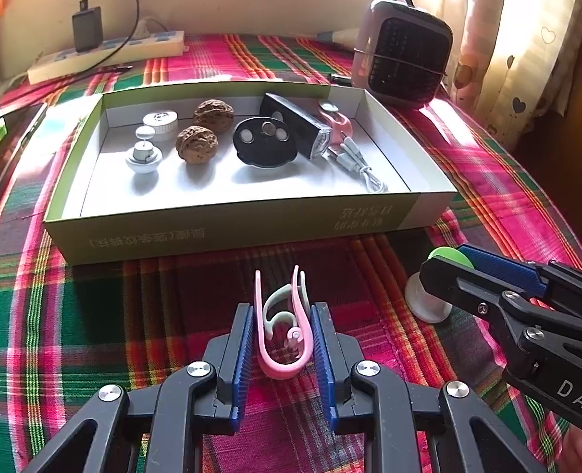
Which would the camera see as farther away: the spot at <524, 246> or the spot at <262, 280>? spot at <524, 246>
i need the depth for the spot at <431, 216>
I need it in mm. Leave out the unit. 190
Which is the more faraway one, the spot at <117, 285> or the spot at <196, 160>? spot at <196, 160>
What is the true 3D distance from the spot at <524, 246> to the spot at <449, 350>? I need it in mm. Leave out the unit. 163
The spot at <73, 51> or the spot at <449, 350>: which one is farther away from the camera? spot at <73, 51>
